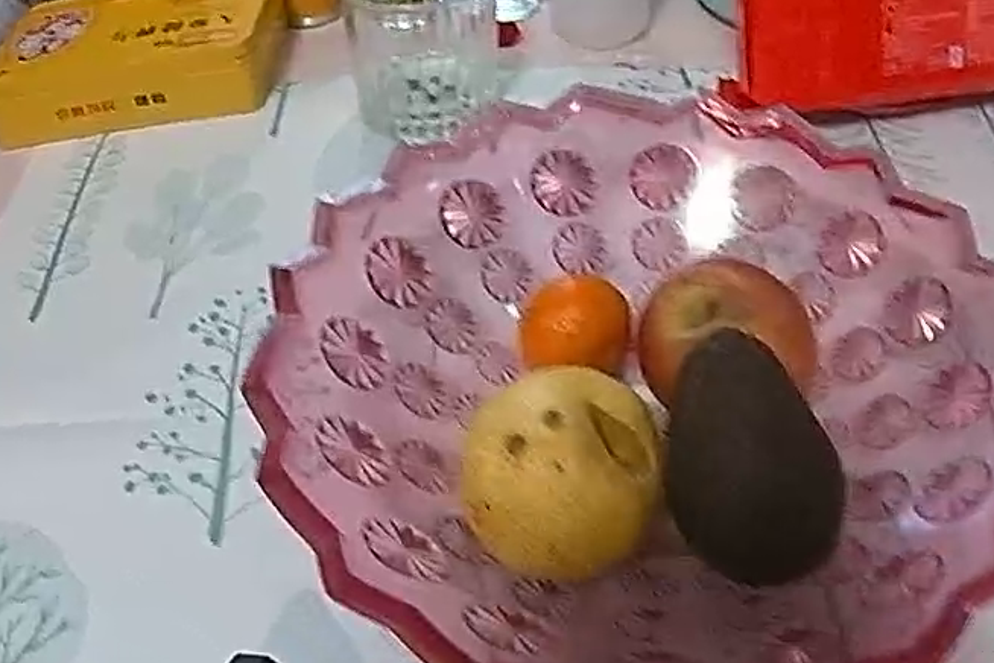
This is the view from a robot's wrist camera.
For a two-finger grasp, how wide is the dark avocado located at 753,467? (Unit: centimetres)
Around 5.4 centimetres.
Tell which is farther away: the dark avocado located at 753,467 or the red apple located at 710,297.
The red apple.
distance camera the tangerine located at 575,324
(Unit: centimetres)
Around 34.2 centimetres.
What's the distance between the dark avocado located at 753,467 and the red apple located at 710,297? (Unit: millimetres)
Around 78 millimetres.
